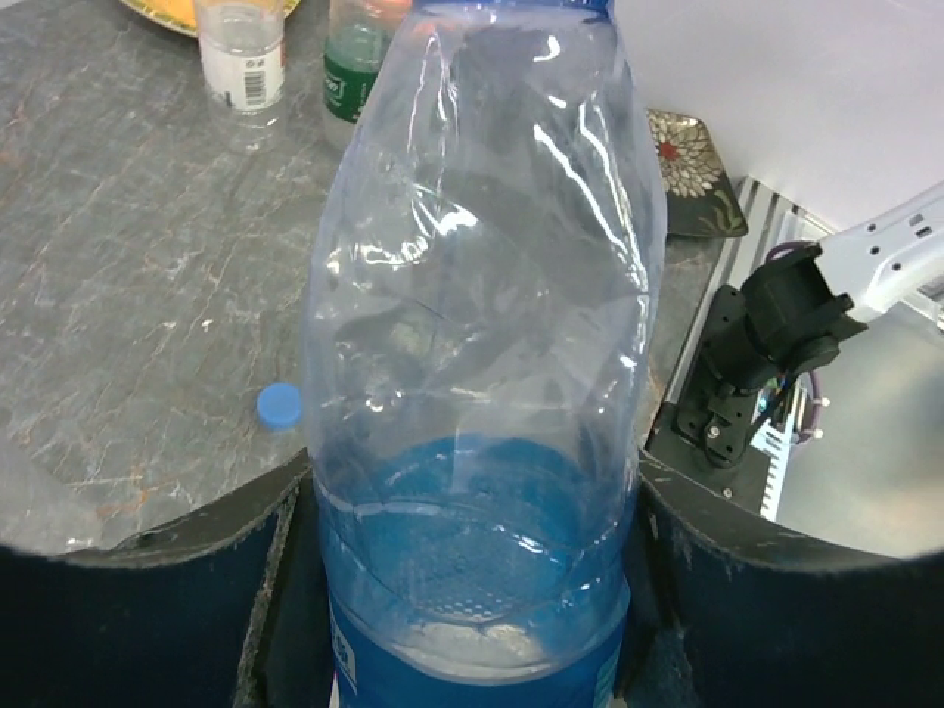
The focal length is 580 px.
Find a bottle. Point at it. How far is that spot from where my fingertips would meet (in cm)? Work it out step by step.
Where the fingertips would meet: pixel (474, 428), depth ≈ 14.9 cm
Bottle: pixel (241, 33), depth ≈ 42.5 cm
Ahead = object depth − fingertip depth = 42.5 − 14.9 = 27.6 cm
Right of the fingertips ≈ -17.7 cm
Down from the fingertips ≈ -25.9 cm
Straight-line distance = √(ahead² + right² + down²) = √(27.6² + (-17.7)² + (-25.9)²) = 41.8 cm
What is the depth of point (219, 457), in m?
0.40
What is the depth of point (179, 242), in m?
0.46
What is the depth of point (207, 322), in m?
0.44
